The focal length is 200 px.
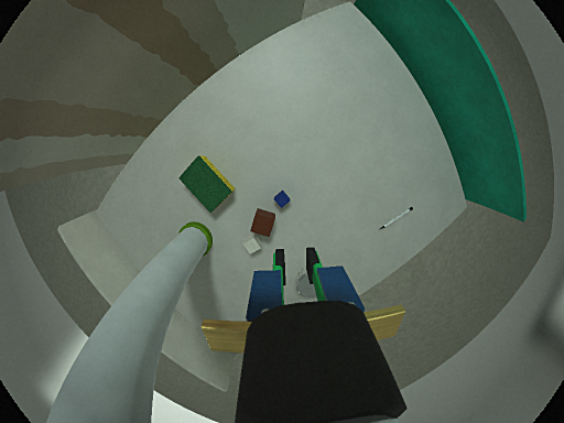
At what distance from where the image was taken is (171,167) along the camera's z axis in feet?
1.427

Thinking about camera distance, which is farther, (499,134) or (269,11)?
(269,11)

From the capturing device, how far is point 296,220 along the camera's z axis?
47.3 cm

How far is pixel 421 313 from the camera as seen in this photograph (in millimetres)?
1730

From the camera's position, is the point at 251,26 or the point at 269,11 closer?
the point at 269,11

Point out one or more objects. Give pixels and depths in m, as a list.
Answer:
- pen (397, 217): 0.466 m
- sponge (206, 183): 0.408 m
- can (304, 284): 0.483 m
- block (282, 198): 0.433 m

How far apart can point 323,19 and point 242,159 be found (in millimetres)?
412

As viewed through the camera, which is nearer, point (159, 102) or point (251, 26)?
point (251, 26)

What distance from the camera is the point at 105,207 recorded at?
0.459 metres

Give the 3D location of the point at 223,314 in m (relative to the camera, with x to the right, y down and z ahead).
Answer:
(-0.181, 0.317, 0.555)

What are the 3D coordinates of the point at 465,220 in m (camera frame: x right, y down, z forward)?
(1.797, 0.092, 1.430)

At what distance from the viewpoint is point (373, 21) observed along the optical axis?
35.1 cm

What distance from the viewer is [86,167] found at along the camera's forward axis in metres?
0.483

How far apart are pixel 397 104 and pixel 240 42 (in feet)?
1.861

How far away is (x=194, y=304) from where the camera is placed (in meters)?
0.547

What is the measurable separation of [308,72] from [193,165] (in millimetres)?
327

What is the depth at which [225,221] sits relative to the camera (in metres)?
0.473

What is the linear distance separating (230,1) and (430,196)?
0.755 metres
